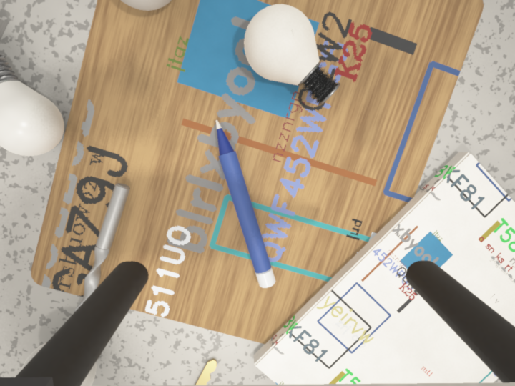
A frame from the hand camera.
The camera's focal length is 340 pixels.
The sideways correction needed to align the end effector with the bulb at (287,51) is 0.008 metres right.
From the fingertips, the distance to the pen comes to 0.077 metres.
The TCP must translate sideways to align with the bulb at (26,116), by 0.122 metres left.
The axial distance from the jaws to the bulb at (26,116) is 0.054 metres.
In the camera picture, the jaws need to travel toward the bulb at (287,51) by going up.
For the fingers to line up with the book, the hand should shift 0.076 metres right.
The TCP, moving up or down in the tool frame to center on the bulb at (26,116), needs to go 0.060 metres up.
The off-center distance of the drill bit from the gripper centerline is 0.097 metres left.
